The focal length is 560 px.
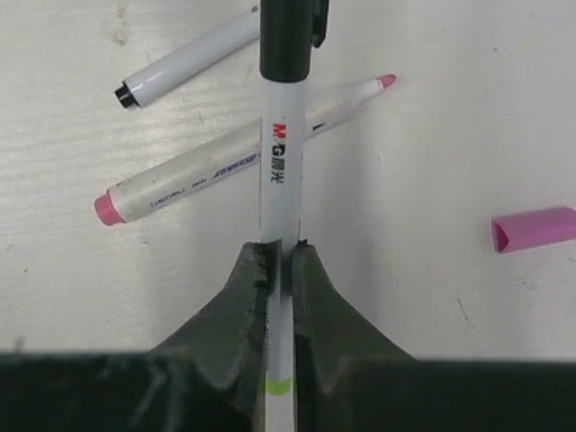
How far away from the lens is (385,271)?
7.99 inches

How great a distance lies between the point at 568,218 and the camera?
0.20 metres

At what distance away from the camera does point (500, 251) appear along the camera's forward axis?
20.3cm

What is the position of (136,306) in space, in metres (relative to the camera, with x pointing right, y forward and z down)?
(-0.053, 0.194, 0.031)

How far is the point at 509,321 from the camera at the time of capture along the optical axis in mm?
210

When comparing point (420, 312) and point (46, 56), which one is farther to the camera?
point (420, 312)

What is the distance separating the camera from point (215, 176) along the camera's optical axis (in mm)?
189

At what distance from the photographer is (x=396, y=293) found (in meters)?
0.20

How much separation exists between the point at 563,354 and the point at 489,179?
0.07 metres

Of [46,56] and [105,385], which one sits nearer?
[105,385]

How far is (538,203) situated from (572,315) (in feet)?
0.15

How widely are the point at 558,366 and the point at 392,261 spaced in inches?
6.66

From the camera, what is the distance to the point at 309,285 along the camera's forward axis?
11.3cm

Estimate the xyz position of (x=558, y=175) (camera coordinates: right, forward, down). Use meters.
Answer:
(0.101, 0.207, -0.015)

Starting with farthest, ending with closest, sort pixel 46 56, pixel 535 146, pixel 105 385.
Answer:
pixel 535 146 → pixel 46 56 → pixel 105 385

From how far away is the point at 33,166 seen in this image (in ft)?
0.61

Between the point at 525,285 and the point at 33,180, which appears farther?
the point at 525,285

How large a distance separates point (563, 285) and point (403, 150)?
81mm

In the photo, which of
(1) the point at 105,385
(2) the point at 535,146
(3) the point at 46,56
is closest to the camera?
(1) the point at 105,385

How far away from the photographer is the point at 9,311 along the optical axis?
190mm

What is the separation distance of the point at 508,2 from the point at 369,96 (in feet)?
0.21

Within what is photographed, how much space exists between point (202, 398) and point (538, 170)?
0.637 feet

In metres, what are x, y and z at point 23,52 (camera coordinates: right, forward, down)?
(-0.089, 0.184, -0.055)
